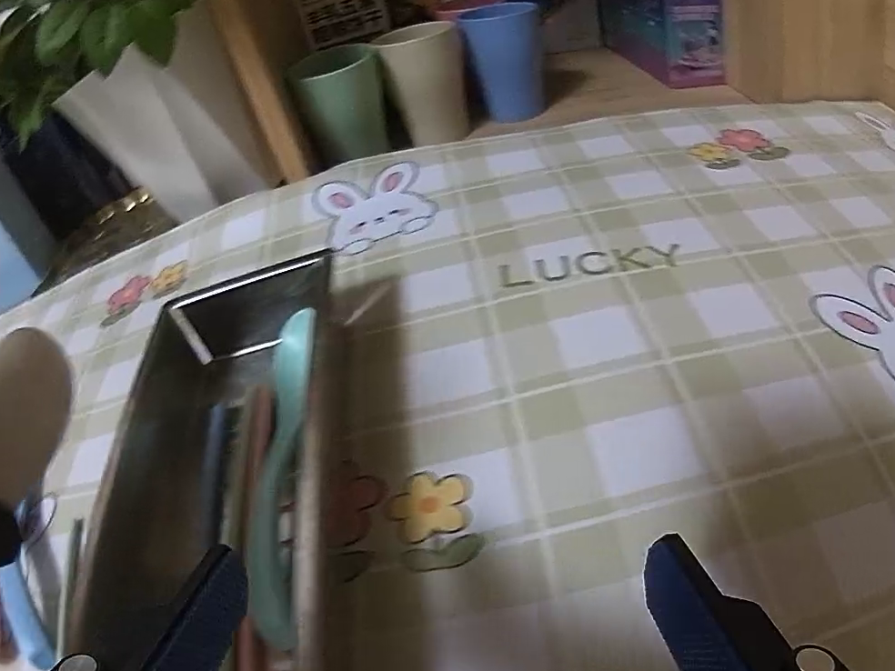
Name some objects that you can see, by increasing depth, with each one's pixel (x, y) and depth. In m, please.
1. teal spoon: [270, 604], 0.182 m
2. green cup: [338, 92], 0.374 m
3. blue cup: [504, 40], 0.391 m
4. beige cup: [424, 68], 0.392 m

